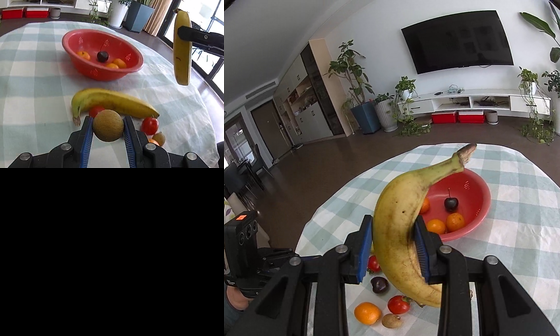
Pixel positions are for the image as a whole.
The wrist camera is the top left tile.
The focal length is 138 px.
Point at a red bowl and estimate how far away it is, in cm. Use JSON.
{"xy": [97, 71], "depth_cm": 26.9}
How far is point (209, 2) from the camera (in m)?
2.126
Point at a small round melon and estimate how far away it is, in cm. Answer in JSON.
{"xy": [108, 128], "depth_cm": 11.7}
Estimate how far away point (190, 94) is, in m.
0.392
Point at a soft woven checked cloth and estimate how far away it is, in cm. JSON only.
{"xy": [11, 80], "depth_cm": 23.5}
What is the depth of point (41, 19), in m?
1.672
